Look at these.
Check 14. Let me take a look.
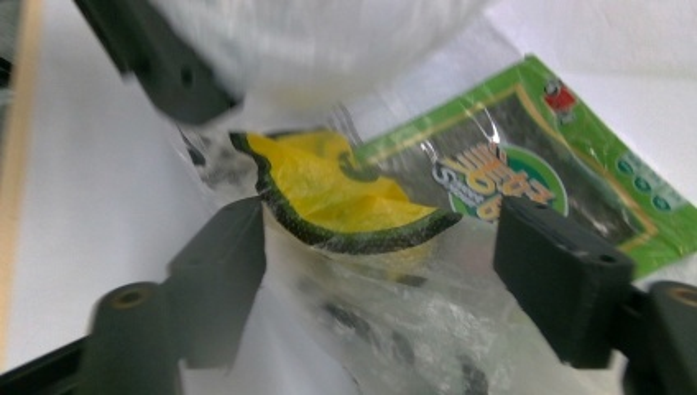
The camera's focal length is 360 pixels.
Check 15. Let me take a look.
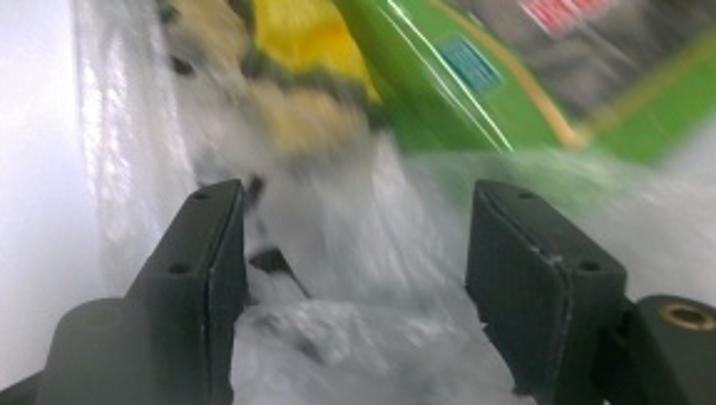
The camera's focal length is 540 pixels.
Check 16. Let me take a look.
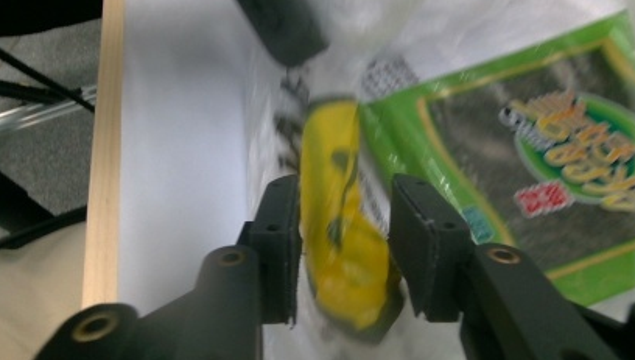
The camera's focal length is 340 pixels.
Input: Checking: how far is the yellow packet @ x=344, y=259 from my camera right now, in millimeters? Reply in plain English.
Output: About 122 millimetres from the camera.
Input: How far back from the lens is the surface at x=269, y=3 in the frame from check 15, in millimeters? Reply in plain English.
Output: The depth is 119 millimetres.
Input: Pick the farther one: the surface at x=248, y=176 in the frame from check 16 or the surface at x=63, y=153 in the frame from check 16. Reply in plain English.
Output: The surface at x=63, y=153 in the frame from check 16 lies farther out.
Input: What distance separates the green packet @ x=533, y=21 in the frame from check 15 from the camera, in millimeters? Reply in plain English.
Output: About 128 millimetres.
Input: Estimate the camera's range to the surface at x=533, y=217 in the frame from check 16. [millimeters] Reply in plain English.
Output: Estimated at 128 millimetres.
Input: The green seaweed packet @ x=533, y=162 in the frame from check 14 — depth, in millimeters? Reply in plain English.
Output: About 158 millimetres.
